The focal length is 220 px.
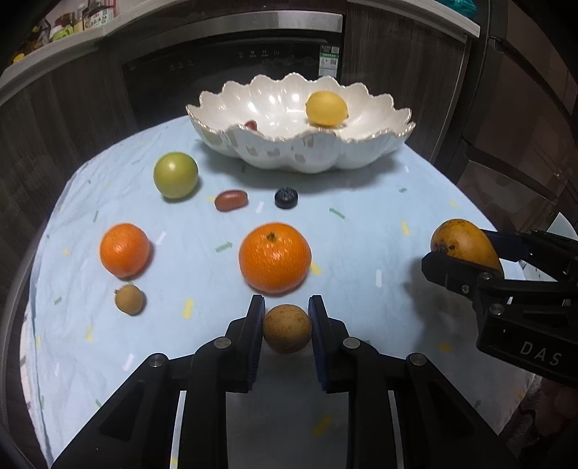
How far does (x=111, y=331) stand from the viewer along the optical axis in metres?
0.122

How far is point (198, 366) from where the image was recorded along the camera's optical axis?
0.061 metres

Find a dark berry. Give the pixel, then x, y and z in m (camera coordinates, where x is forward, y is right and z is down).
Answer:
(285, 197), at (0.195, 0.000, -0.042)

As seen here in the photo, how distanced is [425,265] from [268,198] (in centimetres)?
14.9

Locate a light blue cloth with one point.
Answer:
(361,231)

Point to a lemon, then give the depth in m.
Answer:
(326, 108), 0.264 m

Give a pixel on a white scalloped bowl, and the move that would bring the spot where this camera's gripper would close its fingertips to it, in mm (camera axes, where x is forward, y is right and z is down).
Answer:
[375, 148], offset (43, 80, -122)

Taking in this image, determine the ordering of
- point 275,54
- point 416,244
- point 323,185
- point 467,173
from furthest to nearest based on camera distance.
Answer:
1. point 467,173
2. point 275,54
3. point 323,185
4. point 416,244

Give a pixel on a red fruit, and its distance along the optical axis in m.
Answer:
(231, 200), 0.194 m

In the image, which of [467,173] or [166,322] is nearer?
[166,322]

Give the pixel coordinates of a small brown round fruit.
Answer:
(287, 328)

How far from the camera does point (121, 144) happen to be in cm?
31.1

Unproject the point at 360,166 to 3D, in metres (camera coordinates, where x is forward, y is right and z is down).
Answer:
(0.206, 0.075, -0.080)

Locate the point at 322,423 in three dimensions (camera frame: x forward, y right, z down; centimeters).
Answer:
(9.6, 2.1, 10.3)

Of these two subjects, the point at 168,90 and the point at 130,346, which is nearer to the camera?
the point at 130,346

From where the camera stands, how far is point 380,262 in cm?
16.4

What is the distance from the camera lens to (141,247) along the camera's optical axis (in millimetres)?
150

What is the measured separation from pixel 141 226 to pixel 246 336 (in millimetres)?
175

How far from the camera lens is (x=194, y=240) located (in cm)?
17.8

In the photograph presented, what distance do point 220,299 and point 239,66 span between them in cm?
53.4

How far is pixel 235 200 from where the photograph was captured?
0.195 meters

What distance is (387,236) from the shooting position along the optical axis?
17.9cm

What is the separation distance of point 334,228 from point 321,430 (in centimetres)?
15.3
